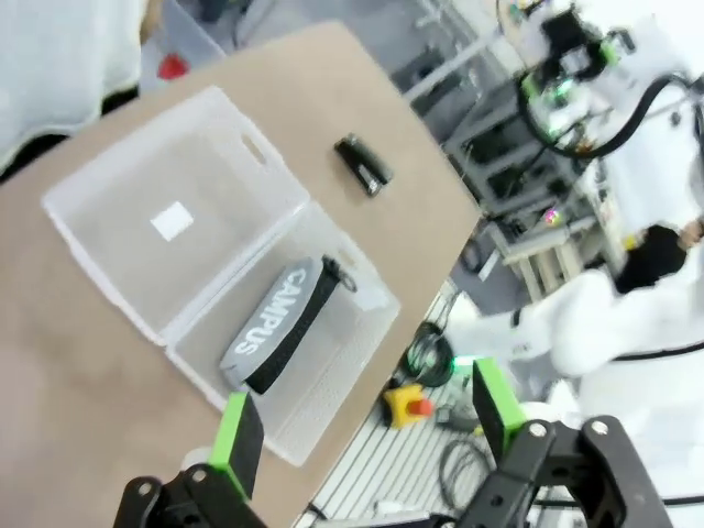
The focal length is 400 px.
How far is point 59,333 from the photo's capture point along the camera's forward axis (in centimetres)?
36.6

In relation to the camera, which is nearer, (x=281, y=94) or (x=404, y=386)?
(x=281, y=94)

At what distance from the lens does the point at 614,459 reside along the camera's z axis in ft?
0.246

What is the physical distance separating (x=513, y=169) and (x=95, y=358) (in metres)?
2.506

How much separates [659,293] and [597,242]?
83.16 inches

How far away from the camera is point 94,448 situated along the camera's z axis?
0.355 meters

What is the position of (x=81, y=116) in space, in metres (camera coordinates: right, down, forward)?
(-0.375, -0.223, 0.452)

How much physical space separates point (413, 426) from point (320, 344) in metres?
0.392

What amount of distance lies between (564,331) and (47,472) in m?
0.876

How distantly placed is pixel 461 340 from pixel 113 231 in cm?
75.9

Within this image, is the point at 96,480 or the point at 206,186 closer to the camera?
the point at 96,480

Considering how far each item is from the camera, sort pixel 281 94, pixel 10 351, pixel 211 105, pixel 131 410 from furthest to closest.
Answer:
pixel 281 94 → pixel 211 105 → pixel 131 410 → pixel 10 351

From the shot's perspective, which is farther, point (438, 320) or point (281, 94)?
point (438, 320)

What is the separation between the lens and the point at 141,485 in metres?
0.085

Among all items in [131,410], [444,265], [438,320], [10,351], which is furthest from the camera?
[438,320]

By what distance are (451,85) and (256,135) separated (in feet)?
7.706

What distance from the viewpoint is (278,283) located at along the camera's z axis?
0.562 meters

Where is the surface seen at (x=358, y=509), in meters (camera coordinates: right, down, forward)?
(0.025, 0.470, 0.696)

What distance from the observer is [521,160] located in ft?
7.372

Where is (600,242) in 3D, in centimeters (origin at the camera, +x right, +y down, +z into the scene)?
(177.1, -20.8, 238.2)

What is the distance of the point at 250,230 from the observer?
1.931 feet

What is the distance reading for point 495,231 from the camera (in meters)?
2.487

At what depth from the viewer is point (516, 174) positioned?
2386 mm
